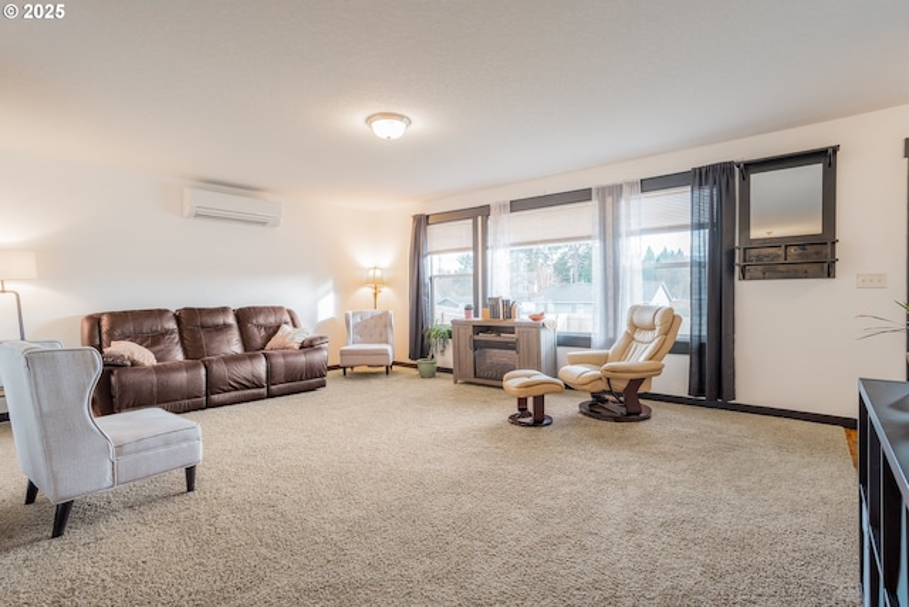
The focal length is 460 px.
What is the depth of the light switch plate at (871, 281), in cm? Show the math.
Endpoints: (856, 280), (886, 280)
Physical size ~ 24.4 cm
Size in pixels = 886 - 856 = 30 px
Depth = focal length * physical size / size in pixels = 460 * 24.4 / 30 = 374.1 cm
